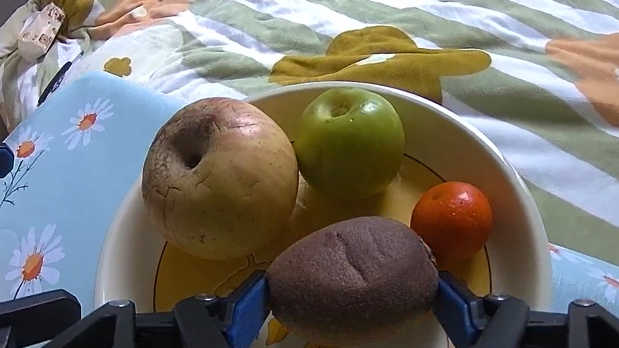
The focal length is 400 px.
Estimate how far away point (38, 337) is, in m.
0.089
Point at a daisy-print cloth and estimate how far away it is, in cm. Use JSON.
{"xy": [30, 230], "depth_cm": 21.7}
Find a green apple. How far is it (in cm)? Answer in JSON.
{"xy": [351, 139], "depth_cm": 17.0}
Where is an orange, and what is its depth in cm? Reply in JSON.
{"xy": [451, 215], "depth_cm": 16.0}
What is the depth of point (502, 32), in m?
0.586
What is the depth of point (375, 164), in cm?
17.5
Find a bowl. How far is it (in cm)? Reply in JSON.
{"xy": [139, 268], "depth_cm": 17.3}
